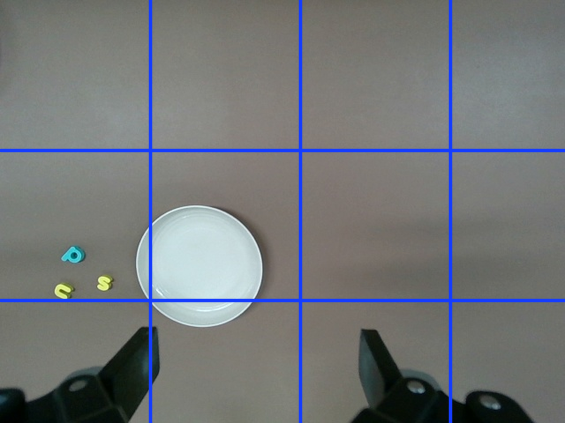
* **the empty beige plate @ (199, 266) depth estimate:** 552 mm
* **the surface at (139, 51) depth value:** 504 mm
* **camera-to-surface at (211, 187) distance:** 535 mm
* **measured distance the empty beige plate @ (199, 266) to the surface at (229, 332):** 126 mm
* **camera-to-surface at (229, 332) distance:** 575 mm
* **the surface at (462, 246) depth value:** 542 mm
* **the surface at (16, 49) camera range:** 508 mm
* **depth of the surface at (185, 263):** 552 mm
